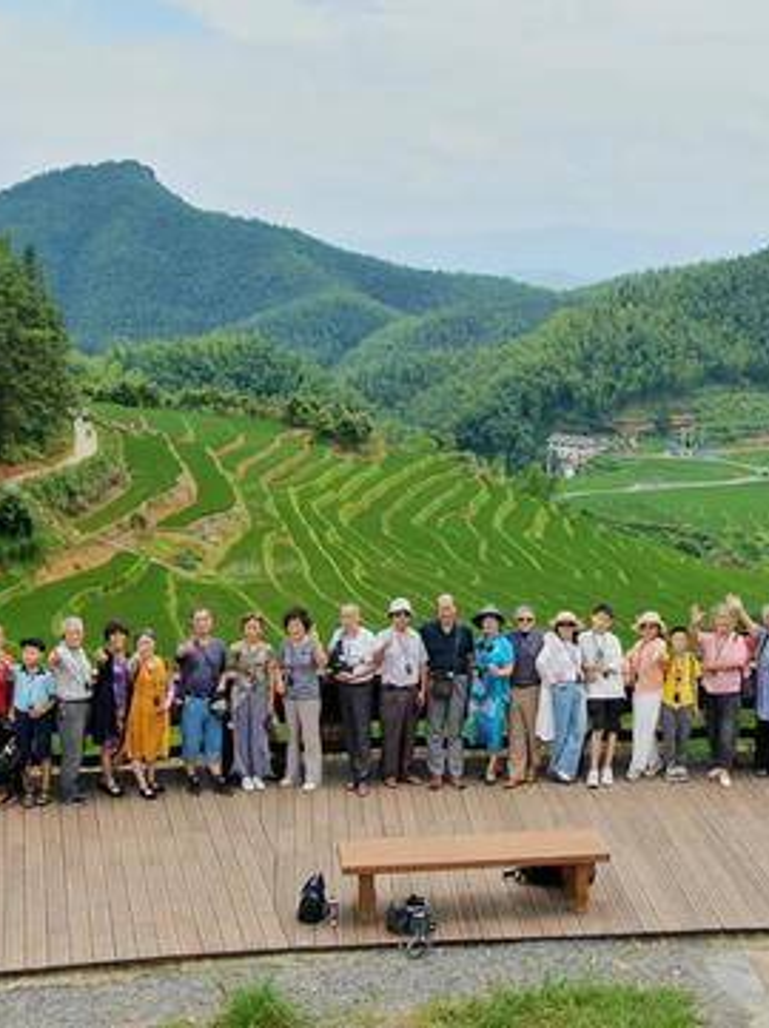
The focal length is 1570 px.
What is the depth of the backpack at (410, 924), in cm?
777.0
